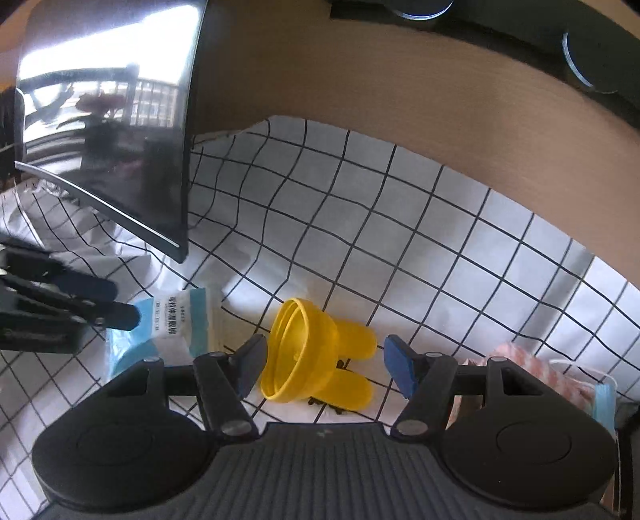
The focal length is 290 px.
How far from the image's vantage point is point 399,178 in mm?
224

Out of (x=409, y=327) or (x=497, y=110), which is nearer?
(x=497, y=110)

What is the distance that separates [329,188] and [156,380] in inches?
7.95

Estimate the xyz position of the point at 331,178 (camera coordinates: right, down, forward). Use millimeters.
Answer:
(4, -69, 238)

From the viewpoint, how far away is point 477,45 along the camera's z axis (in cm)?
15.3

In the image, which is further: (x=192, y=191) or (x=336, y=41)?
(x=192, y=191)

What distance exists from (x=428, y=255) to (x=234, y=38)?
262 mm

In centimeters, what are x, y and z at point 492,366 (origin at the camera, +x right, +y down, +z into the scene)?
(5.0, 3.1, 7.6)

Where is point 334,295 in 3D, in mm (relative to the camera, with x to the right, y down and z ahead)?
(7, 26, 237)

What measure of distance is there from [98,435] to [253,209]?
0.740 ft

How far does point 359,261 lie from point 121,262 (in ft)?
0.77

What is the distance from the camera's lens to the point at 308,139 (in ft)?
0.77

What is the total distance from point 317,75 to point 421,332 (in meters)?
0.23

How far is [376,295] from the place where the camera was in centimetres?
24.2

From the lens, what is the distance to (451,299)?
0.768ft

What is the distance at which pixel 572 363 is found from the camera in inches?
8.66

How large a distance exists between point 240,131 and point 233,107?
0.082 feet

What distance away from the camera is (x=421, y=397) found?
6.5cm

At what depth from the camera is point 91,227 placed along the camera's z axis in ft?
0.93

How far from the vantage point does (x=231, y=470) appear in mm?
42

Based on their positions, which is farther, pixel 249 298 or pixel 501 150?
pixel 249 298
